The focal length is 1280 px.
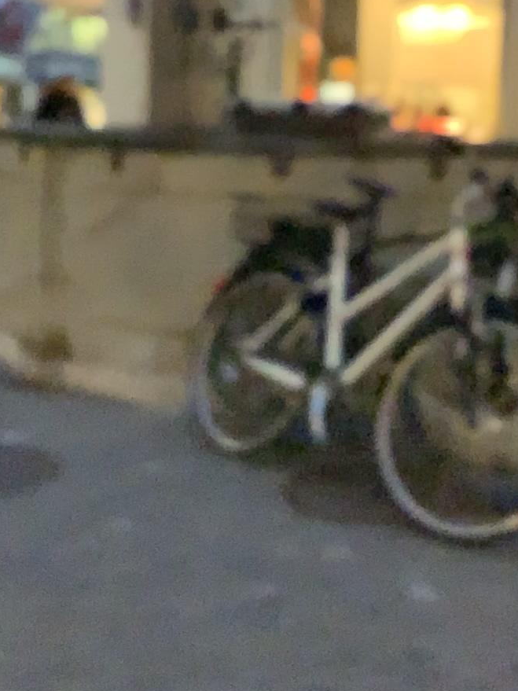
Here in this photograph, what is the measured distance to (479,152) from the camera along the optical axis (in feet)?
13.7

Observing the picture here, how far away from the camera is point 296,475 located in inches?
172

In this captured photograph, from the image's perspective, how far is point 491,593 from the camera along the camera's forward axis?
10.9 feet

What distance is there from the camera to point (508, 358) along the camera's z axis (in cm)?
382

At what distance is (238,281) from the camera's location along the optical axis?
16.1 ft

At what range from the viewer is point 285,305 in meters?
4.61

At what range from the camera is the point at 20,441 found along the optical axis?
4.82 meters

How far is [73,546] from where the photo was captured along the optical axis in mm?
3699
